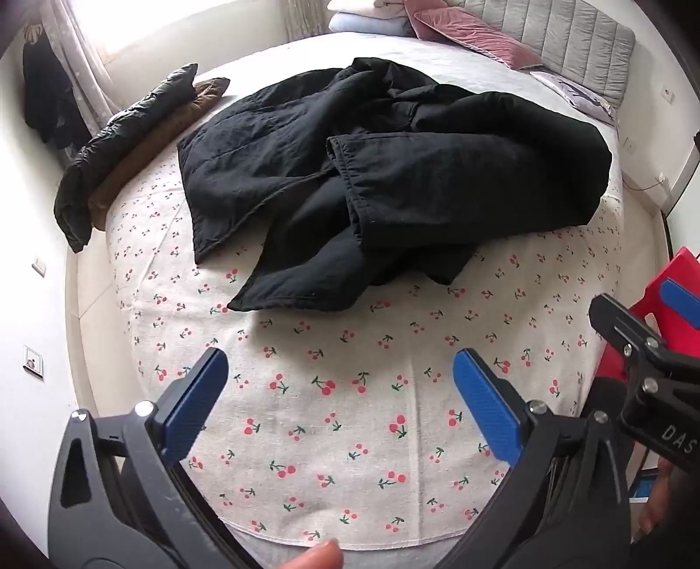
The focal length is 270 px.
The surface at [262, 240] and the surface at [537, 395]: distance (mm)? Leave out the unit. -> 317
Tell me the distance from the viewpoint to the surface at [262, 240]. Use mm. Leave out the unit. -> 275
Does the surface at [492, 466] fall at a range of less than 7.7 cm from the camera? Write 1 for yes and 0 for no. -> 0
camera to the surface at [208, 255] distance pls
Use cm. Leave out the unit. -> 27.2
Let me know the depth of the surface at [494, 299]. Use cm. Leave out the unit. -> 23.1
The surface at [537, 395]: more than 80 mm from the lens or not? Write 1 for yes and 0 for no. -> 1
